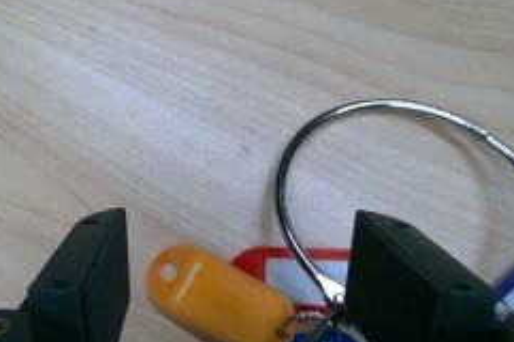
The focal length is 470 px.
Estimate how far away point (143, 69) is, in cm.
16.3
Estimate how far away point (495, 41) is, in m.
0.175
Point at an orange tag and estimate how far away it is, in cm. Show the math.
Position in the image: (231, 308)
Edge pixels: (152, 263), (290, 339)
Size in pixels = √((290 - 152)² + (339 - 263)²) = 158 px
Physical size ≈ 4.7 cm
Distance = focal length × physical size / size in pixels = 470 × 4.7 / 158 = 14.0 cm
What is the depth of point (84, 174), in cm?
15.3
